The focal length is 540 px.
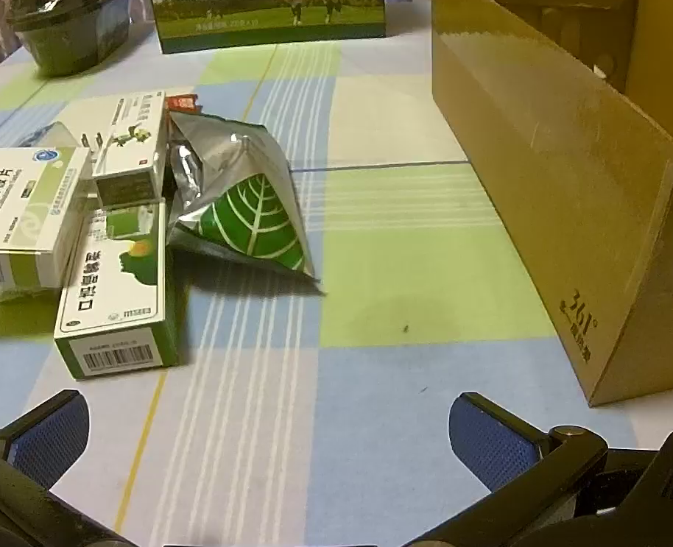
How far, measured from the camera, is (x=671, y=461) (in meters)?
0.073

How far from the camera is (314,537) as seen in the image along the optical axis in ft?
0.639

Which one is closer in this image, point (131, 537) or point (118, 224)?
point (131, 537)

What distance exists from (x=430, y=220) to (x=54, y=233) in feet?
0.731

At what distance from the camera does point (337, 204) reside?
363mm

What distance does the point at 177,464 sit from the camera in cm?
21.9

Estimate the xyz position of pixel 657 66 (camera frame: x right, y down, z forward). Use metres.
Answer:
(0.298, -0.183, 0.416)

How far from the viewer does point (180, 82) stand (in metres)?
0.539

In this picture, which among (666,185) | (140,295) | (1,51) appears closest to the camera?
(666,185)

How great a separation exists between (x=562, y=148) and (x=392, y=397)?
13.7 centimetres

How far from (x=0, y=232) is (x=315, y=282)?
0.174 m

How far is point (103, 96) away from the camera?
53.1cm

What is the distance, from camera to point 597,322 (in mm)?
219

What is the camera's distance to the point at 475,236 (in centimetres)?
33.1

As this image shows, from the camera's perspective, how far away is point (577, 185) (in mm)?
224

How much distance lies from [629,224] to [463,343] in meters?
0.108

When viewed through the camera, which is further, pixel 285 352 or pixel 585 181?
pixel 285 352

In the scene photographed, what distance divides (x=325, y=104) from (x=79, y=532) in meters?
0.458

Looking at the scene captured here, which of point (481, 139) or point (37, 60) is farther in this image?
point (37, 60)

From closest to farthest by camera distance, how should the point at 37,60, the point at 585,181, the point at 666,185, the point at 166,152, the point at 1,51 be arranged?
the point at 666,185, the point at 585,181, the point at 166,152, the point at 37,60, the point at 1,51

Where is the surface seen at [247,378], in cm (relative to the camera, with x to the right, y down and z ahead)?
(-4.2, 5.0, 25.4)

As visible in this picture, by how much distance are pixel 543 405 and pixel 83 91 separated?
55.5cm

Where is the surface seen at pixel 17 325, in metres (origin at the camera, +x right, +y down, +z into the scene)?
(-0.185, 0.031, 0.283)
